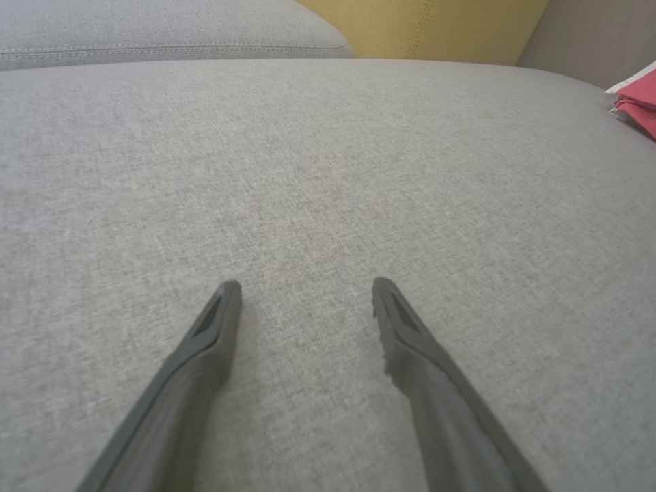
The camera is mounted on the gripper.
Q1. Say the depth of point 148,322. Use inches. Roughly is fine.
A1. 4

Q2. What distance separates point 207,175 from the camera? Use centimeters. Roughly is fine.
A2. 14

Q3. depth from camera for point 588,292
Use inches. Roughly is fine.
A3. 6

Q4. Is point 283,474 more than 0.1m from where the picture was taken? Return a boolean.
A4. false

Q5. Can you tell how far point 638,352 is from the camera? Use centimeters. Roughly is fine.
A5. 13

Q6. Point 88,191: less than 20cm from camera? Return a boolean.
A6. true

